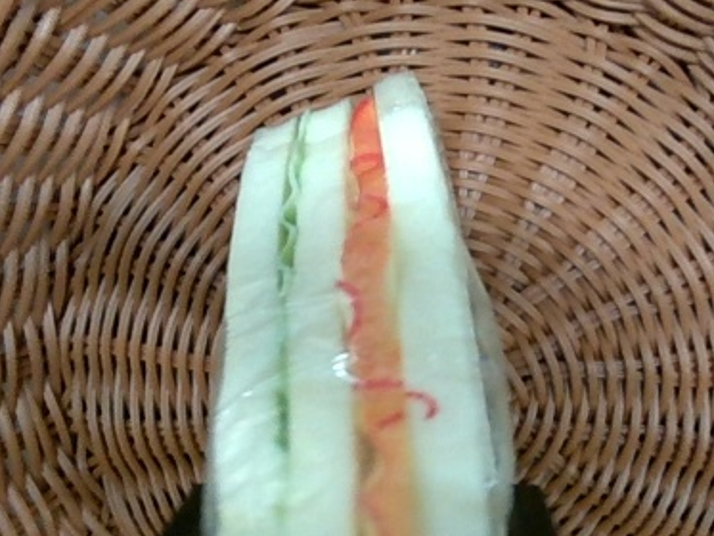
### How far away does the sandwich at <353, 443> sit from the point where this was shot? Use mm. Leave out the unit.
127

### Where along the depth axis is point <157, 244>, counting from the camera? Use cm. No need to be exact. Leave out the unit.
22

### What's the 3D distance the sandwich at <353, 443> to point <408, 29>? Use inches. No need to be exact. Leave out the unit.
5

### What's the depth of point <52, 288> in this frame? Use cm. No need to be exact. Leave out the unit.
22

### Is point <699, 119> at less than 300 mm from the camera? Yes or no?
yes

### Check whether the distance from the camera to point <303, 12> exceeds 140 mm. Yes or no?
yes

